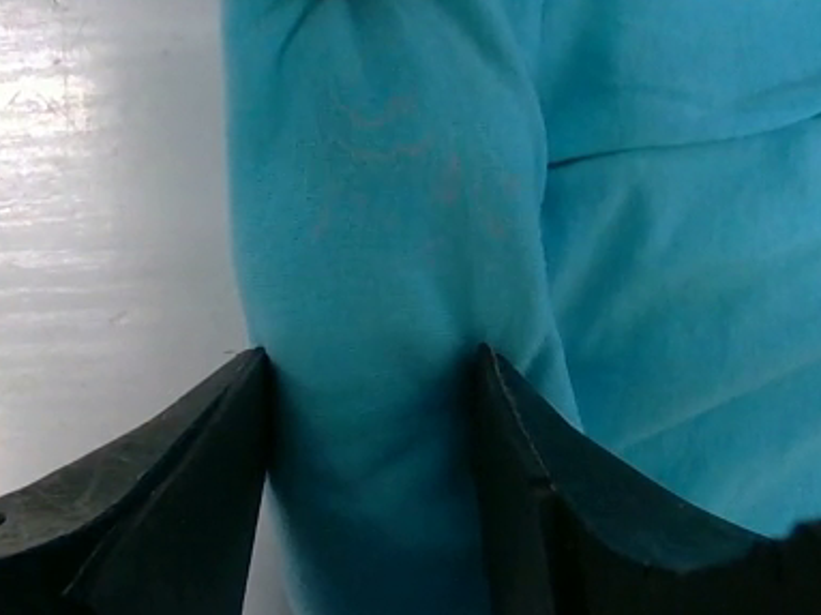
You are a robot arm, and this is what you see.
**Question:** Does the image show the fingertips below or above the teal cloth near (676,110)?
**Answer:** Below.

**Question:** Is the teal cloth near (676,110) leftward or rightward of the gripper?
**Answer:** Right.

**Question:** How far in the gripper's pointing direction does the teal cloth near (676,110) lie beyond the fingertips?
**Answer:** 3.8 centimetres.

